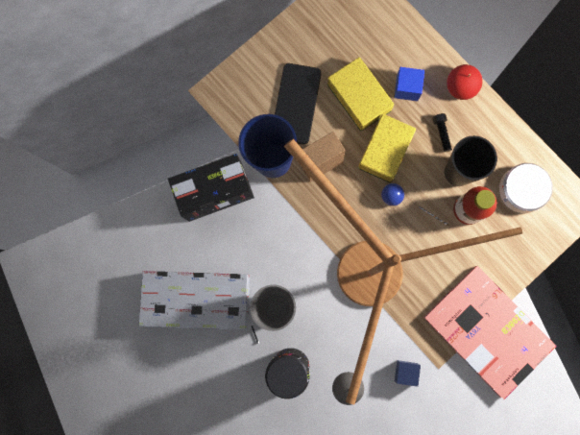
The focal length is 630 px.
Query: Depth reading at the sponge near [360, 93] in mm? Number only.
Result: 1091
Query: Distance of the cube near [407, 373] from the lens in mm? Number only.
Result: 1025
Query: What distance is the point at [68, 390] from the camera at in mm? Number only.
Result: 1079
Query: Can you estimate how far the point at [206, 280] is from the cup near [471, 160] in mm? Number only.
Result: 500
